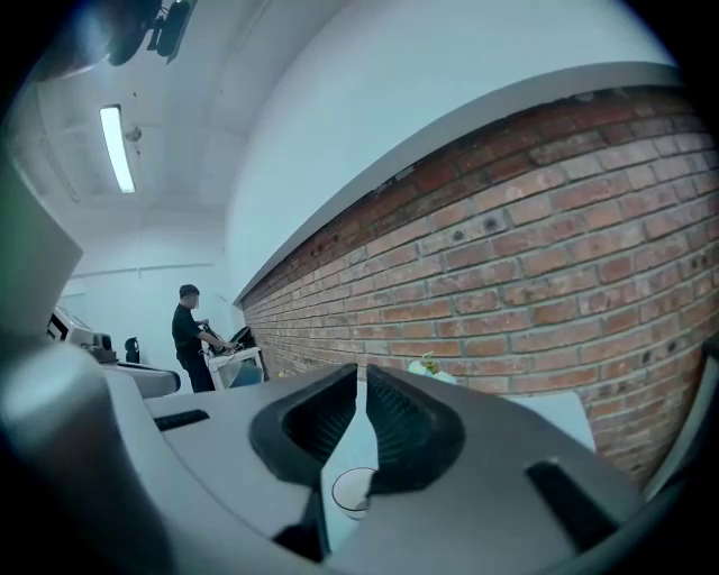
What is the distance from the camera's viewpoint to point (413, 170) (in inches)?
17.08

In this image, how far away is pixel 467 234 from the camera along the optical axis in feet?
1.21

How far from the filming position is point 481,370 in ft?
1.19

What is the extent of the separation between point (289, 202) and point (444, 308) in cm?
72.6

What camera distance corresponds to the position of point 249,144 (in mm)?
1254

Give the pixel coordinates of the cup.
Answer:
[351, 491]

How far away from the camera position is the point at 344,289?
0.69 m

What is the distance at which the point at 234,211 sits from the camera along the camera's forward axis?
1.68 meters

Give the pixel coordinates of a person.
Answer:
[193,337]

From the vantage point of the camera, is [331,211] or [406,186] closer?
[406,186]

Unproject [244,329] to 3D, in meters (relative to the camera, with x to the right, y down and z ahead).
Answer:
(-1.604, 0.613, 2.037)

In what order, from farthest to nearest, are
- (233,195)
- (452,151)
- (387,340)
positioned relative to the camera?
(233,195) → (387,340) → (452,151)

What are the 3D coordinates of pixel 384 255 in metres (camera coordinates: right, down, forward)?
(0.079, -0.098, 0.543)

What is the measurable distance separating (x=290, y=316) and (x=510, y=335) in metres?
1.12

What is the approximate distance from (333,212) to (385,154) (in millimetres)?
294

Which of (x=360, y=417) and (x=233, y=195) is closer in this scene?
(x=360, y=417)

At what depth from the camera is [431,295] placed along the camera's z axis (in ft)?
1.47

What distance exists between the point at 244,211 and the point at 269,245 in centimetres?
81.5

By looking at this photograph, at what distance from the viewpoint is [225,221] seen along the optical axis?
2.37 m
